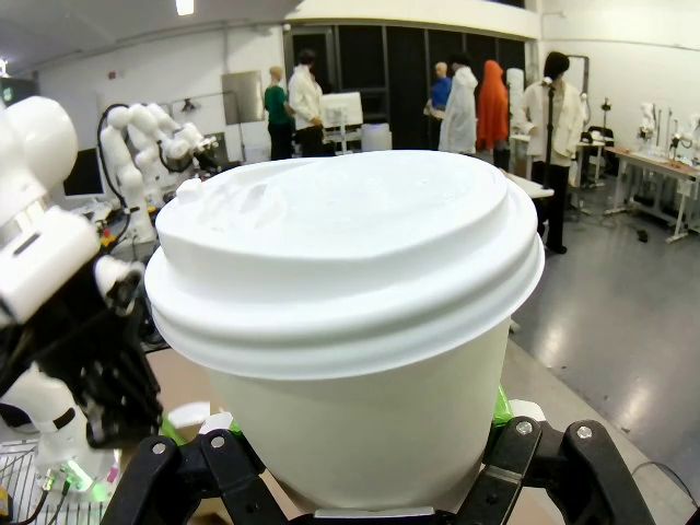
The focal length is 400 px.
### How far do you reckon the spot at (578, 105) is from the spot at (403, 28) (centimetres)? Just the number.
421.9

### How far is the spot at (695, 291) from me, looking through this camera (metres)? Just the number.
2.463

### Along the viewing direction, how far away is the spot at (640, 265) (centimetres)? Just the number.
294.0

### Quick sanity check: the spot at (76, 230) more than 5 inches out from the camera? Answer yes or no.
yes

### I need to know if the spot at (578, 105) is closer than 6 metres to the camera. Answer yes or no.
yes

